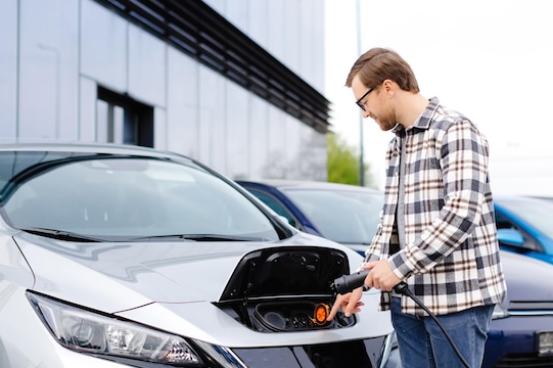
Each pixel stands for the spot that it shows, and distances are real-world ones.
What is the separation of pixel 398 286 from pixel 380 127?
0.54 meters

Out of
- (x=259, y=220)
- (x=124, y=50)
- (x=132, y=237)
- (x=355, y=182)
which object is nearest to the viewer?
(x=132, y=237)

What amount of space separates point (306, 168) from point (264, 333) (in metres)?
21.8

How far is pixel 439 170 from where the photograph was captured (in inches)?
88.7

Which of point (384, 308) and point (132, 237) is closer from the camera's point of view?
point (384, 308)

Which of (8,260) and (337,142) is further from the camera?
(337,142)

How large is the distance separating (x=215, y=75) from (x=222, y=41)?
85 centimetres

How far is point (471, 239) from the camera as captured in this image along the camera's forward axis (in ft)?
7.28

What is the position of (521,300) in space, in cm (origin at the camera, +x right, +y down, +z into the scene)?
(141, 67, 414)

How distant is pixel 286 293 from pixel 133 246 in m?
0.68

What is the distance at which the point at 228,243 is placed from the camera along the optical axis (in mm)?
3128

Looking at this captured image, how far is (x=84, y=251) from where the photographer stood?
261 centimetres

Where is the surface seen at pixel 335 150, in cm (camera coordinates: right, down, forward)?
(471, -264, 5711)

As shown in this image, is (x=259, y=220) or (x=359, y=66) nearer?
(x=359, y=66)

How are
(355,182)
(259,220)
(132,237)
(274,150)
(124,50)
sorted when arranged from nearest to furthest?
(132,237) → (259,220) → (124,50) → (274,150) → (355,182)

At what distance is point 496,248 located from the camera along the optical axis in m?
2.28

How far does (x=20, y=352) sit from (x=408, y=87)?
57.8 inches

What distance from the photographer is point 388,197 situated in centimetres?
247

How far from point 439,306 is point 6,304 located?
139 cm

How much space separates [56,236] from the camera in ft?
9.21

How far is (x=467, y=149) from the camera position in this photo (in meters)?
2.15

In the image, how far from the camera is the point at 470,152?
7.04 ft

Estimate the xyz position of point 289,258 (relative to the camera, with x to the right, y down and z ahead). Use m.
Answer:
(0.05, 0.26, 2.48)
